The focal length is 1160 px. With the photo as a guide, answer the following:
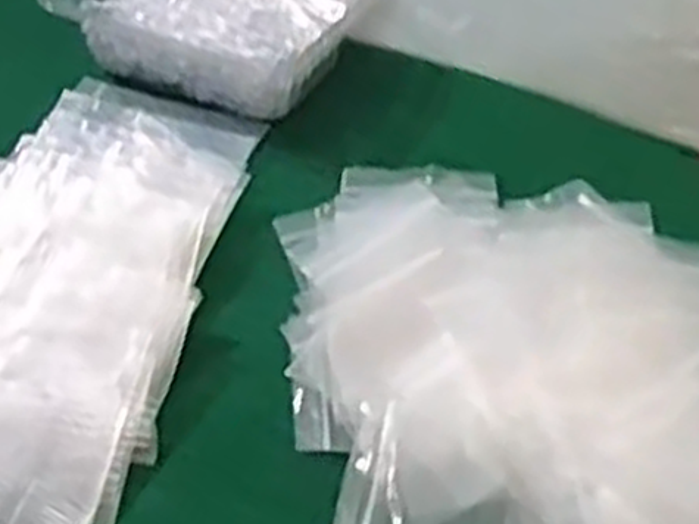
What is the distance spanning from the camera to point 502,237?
554 mm

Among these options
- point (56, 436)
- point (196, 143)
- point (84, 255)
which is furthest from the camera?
point (196, 143)

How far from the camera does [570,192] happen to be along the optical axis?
2.001 feet

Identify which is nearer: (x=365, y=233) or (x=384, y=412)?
(x=384, y=412)

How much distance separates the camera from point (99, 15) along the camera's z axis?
2.192 ft

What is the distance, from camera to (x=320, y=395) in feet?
1.662

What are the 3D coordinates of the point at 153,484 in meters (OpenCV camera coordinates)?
(-0.082, 0.094, 0.485)

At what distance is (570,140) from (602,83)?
0.121ft

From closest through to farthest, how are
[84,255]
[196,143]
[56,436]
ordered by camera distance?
1. [56,436]
2. [84,255]
3. [196,143]

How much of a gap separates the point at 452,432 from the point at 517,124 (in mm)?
237

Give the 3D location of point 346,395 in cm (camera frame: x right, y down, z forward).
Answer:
(-0.1, 5.8, 50.4)

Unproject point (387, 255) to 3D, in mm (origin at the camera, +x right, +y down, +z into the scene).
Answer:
(18, -3, 549)

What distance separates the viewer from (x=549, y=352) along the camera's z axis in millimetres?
518

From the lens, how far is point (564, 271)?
54.2 cm

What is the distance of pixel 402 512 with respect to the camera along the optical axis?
46.8 cm

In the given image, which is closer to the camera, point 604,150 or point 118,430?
point 118,430

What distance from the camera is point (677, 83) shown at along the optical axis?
641mm

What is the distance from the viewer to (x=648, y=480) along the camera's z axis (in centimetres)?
47.6

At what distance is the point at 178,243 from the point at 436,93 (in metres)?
0.208

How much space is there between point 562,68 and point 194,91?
21.2cm

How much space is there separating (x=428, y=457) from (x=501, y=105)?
10.37 inches

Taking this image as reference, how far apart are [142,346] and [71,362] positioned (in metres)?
0.033
